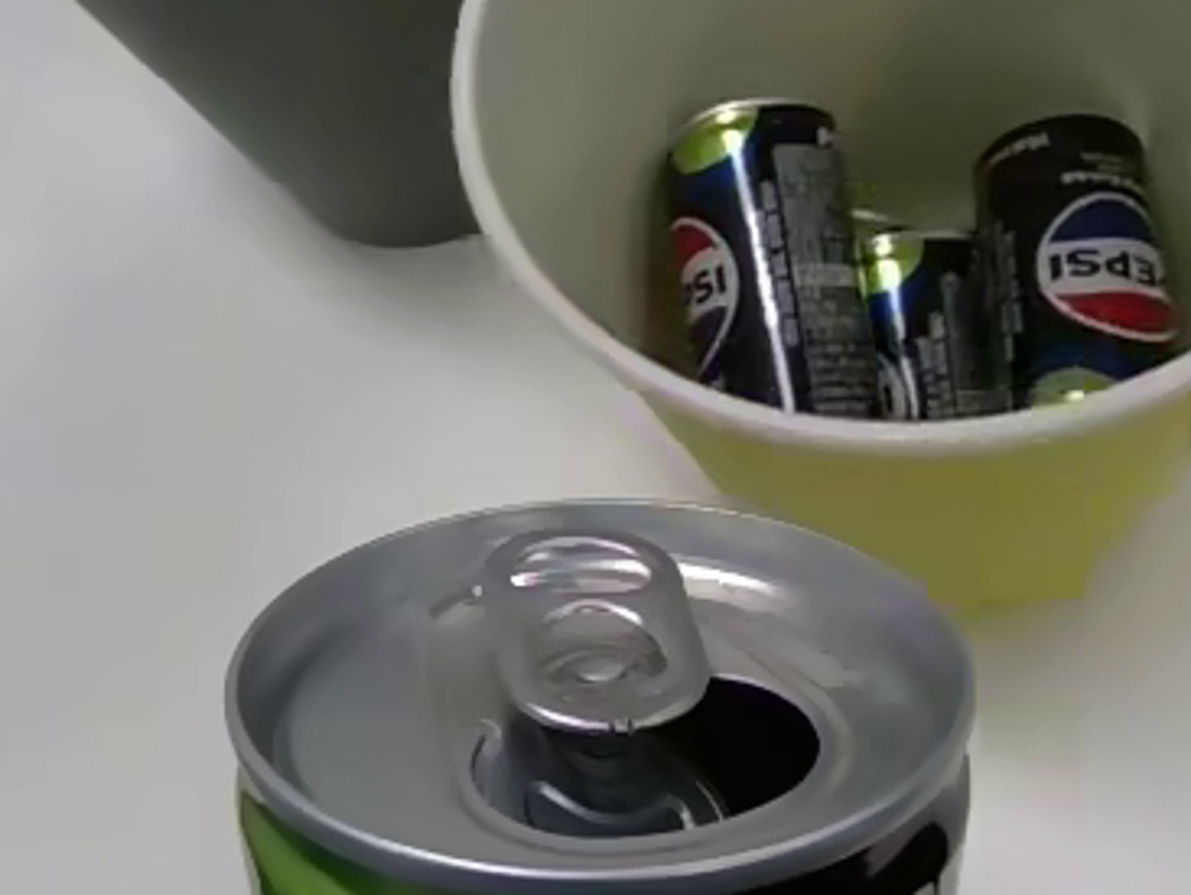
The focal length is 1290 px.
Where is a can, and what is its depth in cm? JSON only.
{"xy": [759, 222], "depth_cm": 37.1}
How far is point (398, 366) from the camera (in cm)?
53.7
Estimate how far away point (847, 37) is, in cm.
39.2
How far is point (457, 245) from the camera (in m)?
0.550
